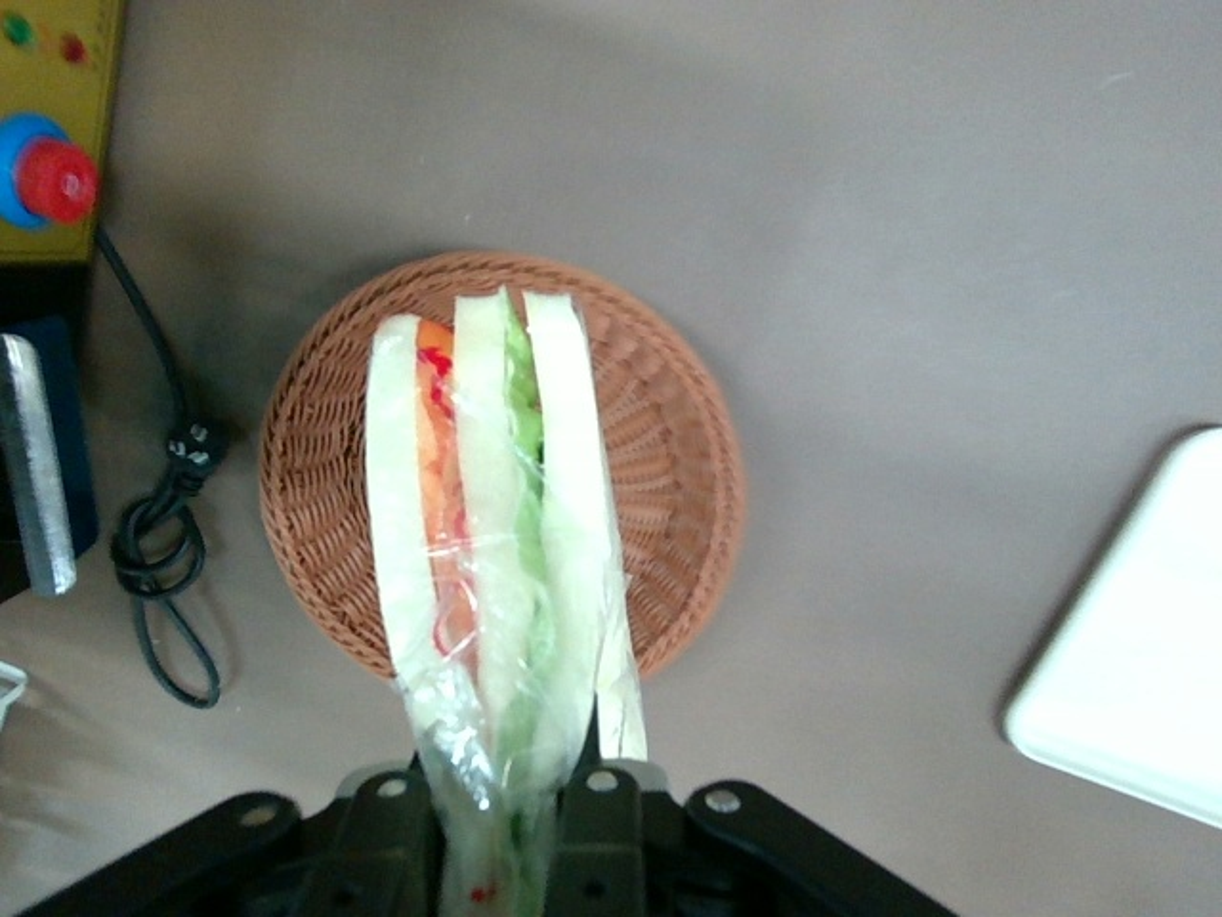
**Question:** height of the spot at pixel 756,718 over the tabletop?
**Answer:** Measured up from the tabletop, the spot at pixel 756,718 is at 0.0 cm.

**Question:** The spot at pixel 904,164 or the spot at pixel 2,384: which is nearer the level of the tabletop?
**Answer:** Of the spot at pixel 904,164 and the spot at pixel 2,384, the spot at pixel 904,164 is lower.

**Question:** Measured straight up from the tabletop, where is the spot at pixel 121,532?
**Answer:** The spot at pixel 121,532 is 1.7 cm above the tabletop.

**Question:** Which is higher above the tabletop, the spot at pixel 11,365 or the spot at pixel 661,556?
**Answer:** Of the spot at pixel 11,365 and the spot at pixel 661,556, the spot at pixel 11,365 is higher.

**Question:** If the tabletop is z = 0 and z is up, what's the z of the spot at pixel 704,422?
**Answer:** Measured up from the tabletop, the spot at pixel 704,422 is at 5.2 cm.

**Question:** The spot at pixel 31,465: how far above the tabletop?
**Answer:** Measured up from the tabletop, the spot at pixel 31,465 is at 10.2 cm.

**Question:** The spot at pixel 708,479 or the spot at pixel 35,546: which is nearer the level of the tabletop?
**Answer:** The one that's lower is the spot at pixel 708,479.

